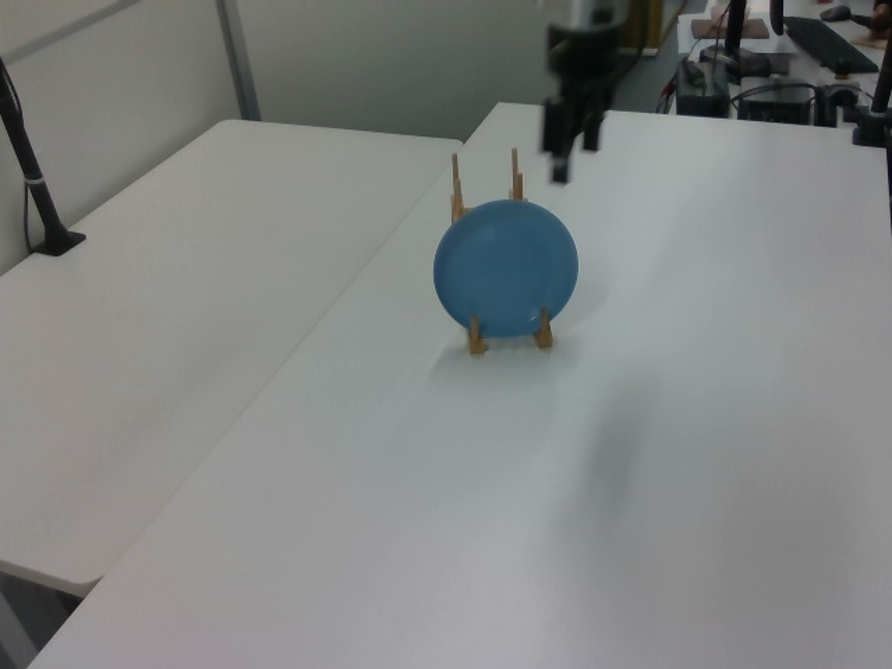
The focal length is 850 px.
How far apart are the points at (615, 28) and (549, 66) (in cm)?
7.6
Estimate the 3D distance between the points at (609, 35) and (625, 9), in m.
0.029
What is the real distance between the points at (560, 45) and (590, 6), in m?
0.053
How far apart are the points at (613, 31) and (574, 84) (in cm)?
6.5
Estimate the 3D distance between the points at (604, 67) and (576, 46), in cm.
3.8
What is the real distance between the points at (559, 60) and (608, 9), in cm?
7.2
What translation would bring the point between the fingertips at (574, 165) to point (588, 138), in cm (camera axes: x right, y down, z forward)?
2.0, -3.6, 2.1
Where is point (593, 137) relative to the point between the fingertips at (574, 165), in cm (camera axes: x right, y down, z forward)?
2.4, -3.6, 1.8
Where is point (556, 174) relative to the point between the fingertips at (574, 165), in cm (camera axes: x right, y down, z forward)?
-2.7, 2.0, -4.4
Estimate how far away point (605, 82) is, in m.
0.975
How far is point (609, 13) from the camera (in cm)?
84.2
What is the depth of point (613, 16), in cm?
84.6
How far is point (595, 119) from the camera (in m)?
0.991
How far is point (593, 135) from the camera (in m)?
1.004
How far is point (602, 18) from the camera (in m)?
0.837
